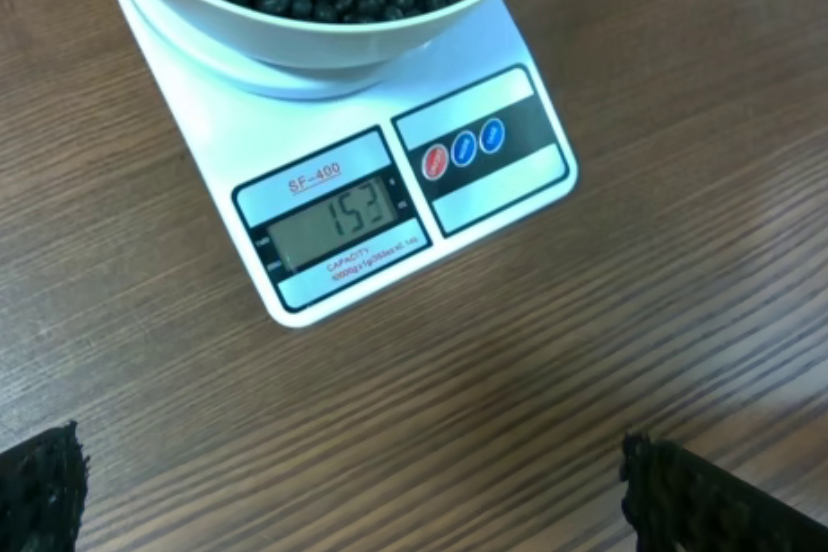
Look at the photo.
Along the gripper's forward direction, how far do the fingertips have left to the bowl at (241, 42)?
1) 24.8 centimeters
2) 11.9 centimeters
2)
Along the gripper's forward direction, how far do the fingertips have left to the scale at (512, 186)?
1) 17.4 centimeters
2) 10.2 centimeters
1)
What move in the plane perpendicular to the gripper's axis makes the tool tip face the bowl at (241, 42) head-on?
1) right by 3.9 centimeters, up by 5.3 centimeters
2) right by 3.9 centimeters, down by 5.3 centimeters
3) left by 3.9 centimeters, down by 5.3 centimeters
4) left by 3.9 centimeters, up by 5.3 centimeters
4)
